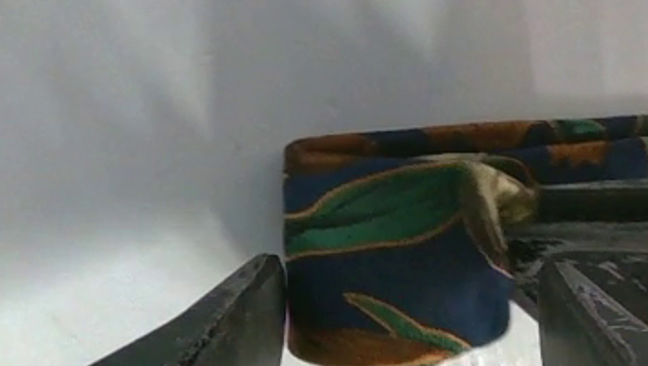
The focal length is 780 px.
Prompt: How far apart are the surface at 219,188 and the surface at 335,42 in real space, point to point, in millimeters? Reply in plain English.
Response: Straight-line distance, the surface at 219,188 to the surface at 335,42: 40 mm.

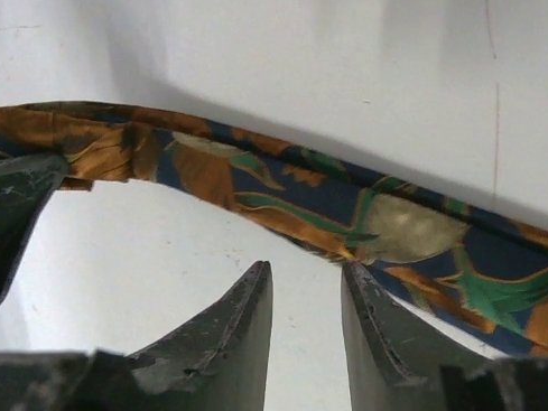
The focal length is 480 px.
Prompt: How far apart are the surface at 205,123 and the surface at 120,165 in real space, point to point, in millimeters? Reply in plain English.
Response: Straight-line distance, the surface at 205,123 to the surface at 120,165: 48 mm.

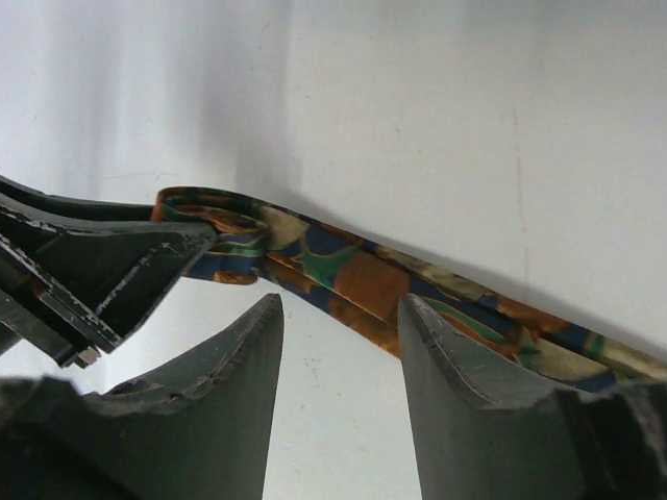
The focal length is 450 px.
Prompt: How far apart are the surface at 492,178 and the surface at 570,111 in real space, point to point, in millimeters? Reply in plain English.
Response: Straight-line distance, the surface at 492,178 to the surface at 570,111: 47 mm.

